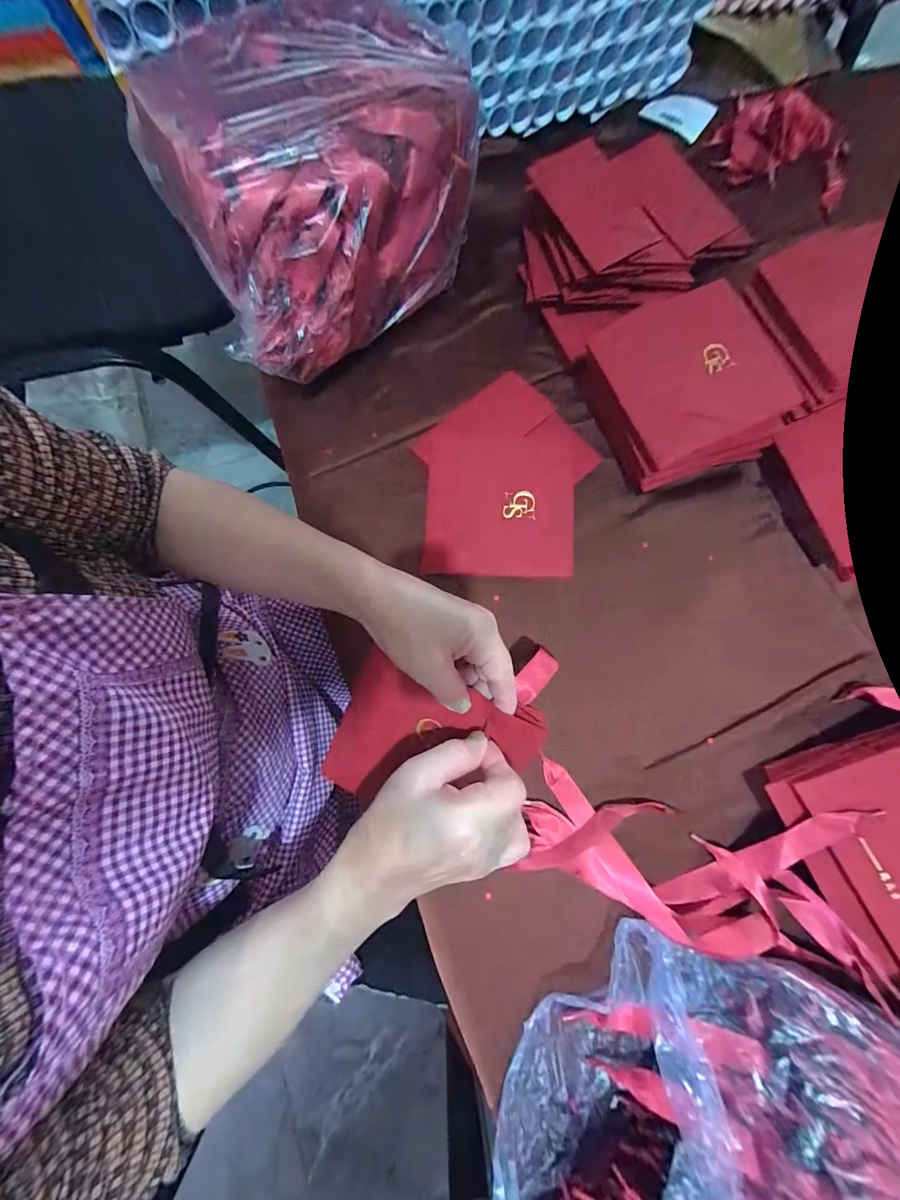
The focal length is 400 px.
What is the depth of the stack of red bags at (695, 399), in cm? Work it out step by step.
Edges: (602, 432), (773, 341)
Actual span ~ 18.3 cm
Span in pixels = sqrt((773 - 602)**2 + (432 - 341)**2) = 194 px
Distance from the camera = focal length * actual span / span in pixels = 400 * 18.3 / 194 = 37.7 cm
